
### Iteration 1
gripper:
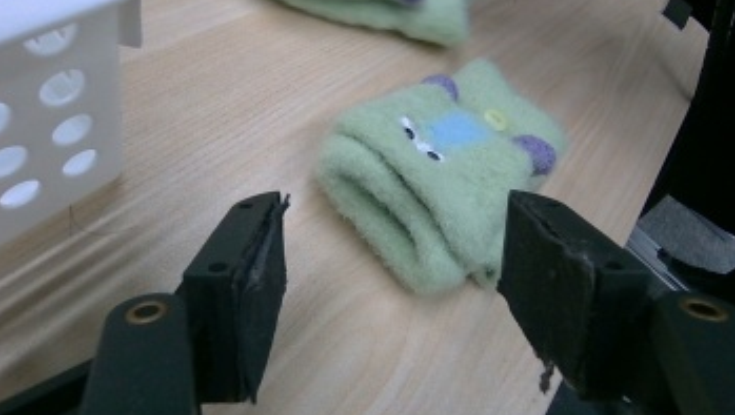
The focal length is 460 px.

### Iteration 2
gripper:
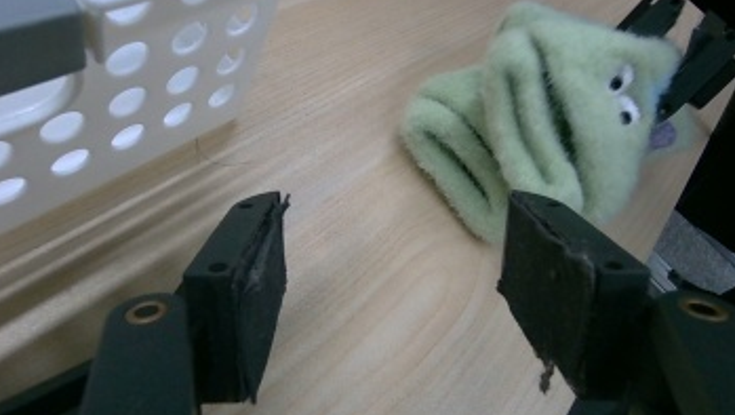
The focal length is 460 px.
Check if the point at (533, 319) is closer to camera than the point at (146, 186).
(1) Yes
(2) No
1
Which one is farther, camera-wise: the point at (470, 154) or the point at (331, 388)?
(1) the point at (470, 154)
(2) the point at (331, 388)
1
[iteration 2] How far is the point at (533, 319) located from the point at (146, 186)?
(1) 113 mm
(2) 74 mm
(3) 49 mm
1
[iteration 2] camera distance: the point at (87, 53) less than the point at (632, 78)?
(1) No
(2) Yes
2
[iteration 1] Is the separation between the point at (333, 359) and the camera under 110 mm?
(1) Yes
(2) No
2
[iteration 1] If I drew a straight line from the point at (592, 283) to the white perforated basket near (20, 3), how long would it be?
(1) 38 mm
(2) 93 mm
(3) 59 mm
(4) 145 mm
2
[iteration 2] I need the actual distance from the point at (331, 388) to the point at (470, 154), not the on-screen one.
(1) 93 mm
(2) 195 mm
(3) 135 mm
1
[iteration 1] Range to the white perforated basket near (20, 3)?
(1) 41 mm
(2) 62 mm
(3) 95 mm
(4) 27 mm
2
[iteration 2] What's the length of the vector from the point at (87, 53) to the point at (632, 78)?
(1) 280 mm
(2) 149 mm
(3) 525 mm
2
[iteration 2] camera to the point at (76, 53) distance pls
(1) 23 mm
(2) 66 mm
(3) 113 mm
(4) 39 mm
2
